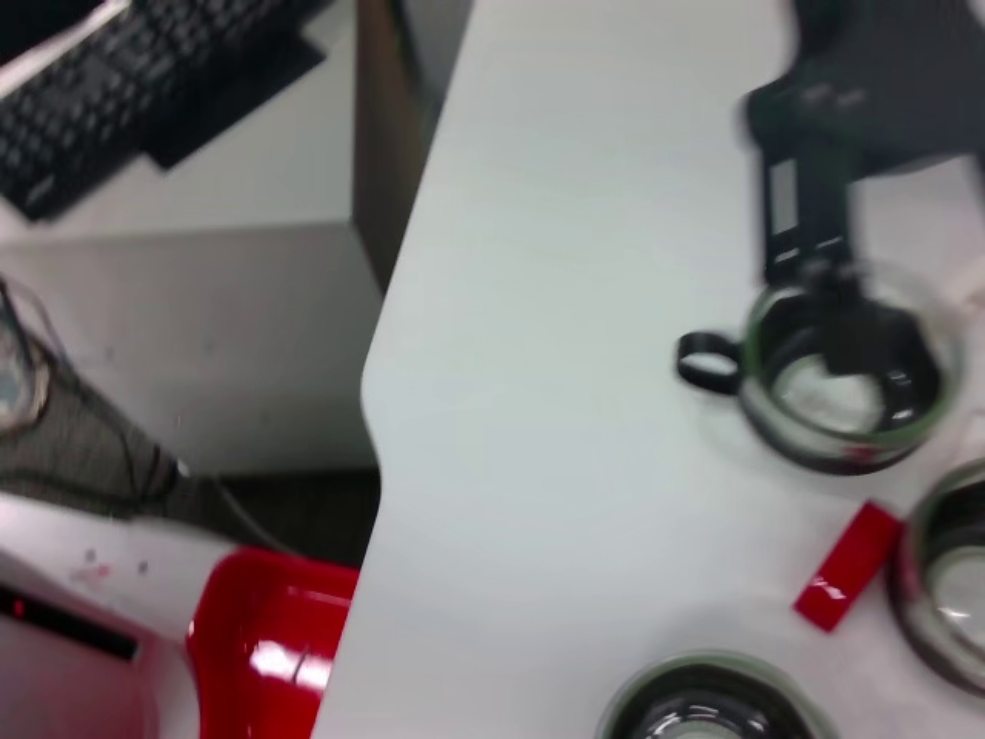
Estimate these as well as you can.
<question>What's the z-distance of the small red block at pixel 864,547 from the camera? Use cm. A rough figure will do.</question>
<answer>33</answer>
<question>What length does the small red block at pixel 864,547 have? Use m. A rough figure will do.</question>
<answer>0.05</answer>
